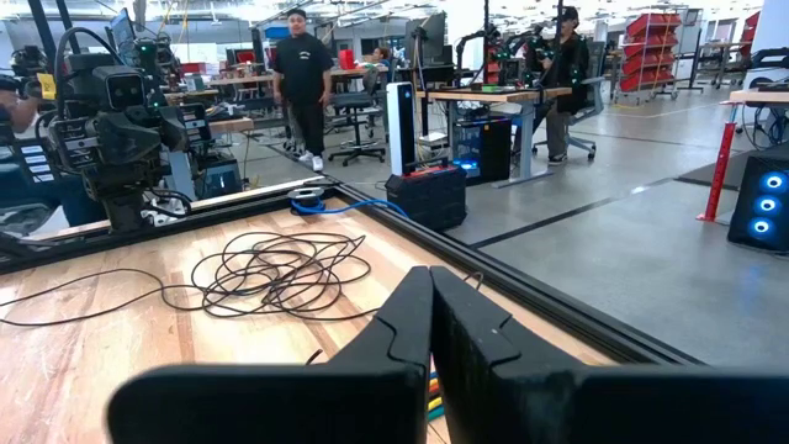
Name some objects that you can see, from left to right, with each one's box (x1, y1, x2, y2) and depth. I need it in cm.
1. wooden desk: [0, 211, 611, 444], 35.8 cm
2. black cable: [0, 232, 378, 327], 51.3 cm
3. cable spool: [287, 187, 324, 216], 73.0 cm
4. office chair: [328, 68, 386, 166], 454.4 cm
5. red bin: [339, 49, 355, 69], 443.2 cm
6. computer monitor: [406, 14, 446, 67], 394.7 cm
7. office chair: [533, 42, 605, 160], 350.0 cm
8. wooden desk: [730, 89, 789, 105], 199.9 cm

